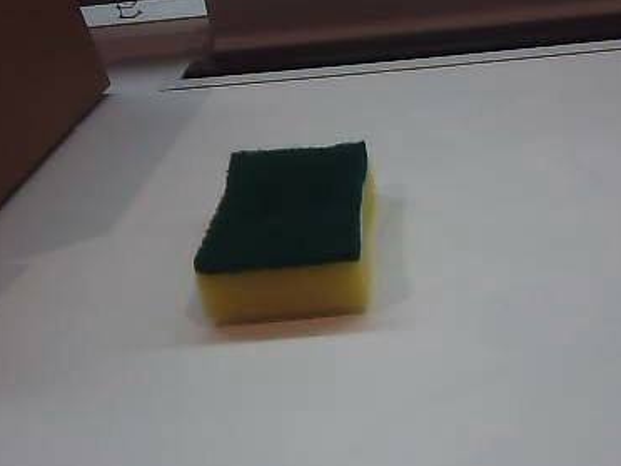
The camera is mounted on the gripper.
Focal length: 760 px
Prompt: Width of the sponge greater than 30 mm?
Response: Yes

